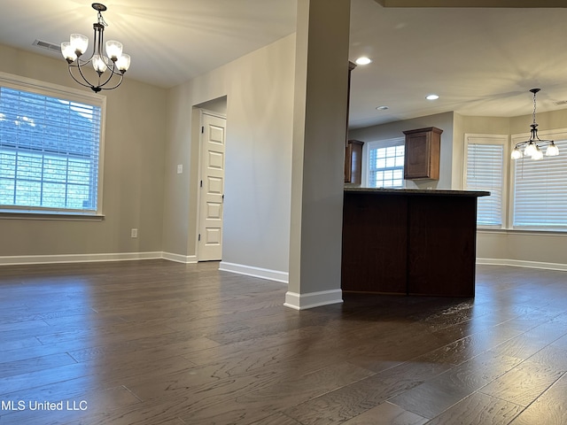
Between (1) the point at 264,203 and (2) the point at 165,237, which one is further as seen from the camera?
(2) the point at 165,237

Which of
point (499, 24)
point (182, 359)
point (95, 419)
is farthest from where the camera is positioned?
point (499, 24)

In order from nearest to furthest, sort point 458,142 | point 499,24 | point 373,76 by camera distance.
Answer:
point 499,24 < point 373,76 < point 458,142

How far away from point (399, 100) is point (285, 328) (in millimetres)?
4477

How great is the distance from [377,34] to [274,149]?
1.46 metres

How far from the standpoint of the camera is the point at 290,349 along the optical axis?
1.80 m

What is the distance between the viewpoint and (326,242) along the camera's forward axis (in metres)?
2.78

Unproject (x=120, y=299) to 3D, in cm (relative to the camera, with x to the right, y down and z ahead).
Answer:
(-118, 63, 274)

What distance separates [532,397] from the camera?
4.49 ft

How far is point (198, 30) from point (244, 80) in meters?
0.75

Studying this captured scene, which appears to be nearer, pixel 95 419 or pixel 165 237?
pixel 95 419

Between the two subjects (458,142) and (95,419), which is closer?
(95,419)

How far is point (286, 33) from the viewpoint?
12.2 feet

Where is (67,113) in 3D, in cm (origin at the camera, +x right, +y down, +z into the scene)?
(-266, -122, 470)

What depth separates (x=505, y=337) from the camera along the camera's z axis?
2.10 metres

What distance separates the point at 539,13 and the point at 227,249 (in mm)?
3675

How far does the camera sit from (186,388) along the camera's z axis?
135cm

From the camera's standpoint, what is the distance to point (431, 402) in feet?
4.28

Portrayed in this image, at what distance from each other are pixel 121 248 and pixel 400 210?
3.70 metres

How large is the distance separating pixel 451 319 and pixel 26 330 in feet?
8.15

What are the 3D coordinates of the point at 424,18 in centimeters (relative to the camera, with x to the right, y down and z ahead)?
(123, -169, 331)

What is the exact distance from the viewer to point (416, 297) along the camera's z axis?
3.24 metres

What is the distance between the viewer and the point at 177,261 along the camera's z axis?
5.12 meters
